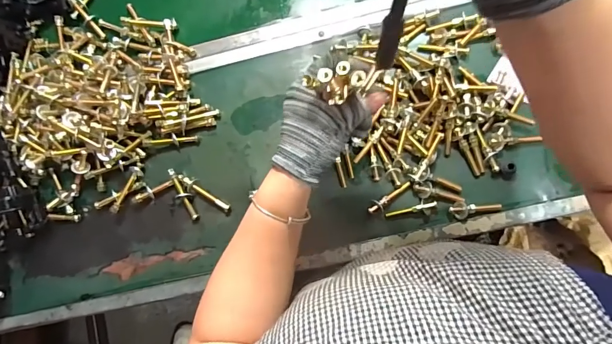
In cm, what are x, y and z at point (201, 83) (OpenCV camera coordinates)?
(-14.4, -12.1, 51.1)

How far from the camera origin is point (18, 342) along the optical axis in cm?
110.2

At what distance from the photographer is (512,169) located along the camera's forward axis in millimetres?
445

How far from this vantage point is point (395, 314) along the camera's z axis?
24.4cm

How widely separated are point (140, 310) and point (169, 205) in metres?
0.928

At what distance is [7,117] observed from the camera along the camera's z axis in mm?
498

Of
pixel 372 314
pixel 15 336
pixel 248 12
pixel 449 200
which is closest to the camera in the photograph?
pixel 372 314

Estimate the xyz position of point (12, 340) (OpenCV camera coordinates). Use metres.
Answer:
(-0.857, 0.491, 1.087)

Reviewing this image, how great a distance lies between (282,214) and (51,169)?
1.210ft

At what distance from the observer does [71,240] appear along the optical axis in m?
0.501

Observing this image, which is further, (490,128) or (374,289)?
(490,128)

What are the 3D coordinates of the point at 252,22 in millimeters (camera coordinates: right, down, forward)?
(-74, -204, 509)

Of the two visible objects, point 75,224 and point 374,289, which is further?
point 75,224

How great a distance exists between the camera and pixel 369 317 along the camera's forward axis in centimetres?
24.8

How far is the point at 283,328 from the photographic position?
274 millimetres

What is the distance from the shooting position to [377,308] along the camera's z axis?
25.2cm

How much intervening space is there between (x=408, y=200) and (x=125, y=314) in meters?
1.128

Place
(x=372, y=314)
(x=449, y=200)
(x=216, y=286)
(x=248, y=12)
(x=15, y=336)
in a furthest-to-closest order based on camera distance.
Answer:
(x=15, y=336)
(x=248, y=12)
(x=449, y=200)
(x=216, y=286)
(x=372, y=314)

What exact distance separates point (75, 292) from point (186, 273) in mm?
154

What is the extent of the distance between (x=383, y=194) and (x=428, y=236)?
0.074 m

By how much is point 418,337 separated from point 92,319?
1231mm

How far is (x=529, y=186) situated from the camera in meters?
0.451

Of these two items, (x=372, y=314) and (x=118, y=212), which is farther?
(x=118, y=212)
